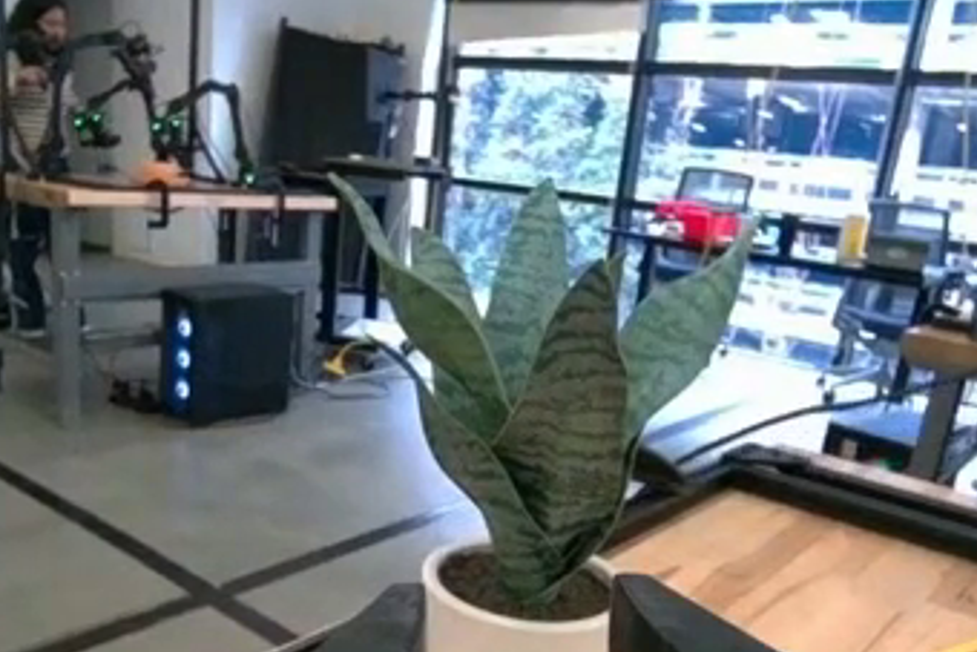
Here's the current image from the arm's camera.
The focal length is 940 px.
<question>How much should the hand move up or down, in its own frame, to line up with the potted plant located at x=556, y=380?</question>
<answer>Go 1.2 in down.</answer>
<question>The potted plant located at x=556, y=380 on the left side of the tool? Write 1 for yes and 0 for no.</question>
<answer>0</answer>
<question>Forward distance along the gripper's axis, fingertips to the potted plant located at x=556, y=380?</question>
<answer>The potted plant located at x=556, y=380 is 8.6 in ahead.</answer>
